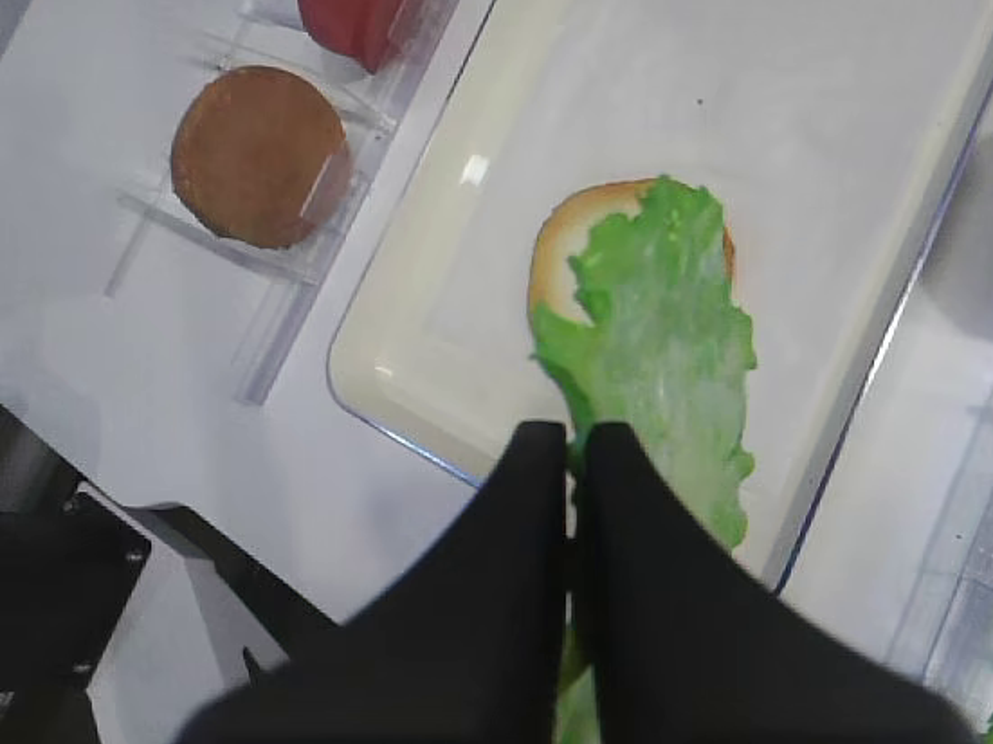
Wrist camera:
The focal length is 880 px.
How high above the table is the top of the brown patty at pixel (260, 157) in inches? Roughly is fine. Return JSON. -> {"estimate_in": 4}
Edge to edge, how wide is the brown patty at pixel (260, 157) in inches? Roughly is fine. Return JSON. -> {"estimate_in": 4}
